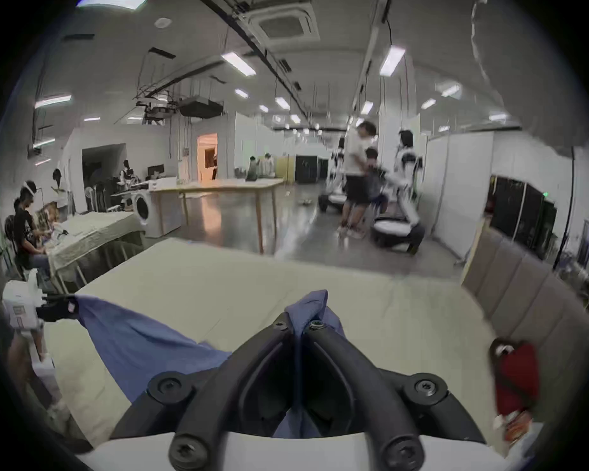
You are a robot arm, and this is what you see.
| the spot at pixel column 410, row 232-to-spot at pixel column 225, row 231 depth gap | 0.76 m |
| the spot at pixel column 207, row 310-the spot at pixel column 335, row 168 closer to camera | the spot at pixel column 207, row 310 |
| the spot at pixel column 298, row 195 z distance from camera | 5.38 m |
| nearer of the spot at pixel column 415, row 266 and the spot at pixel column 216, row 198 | the spot at pixel column 415, row 266 |
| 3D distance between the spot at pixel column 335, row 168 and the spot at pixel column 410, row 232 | 2.09 m |
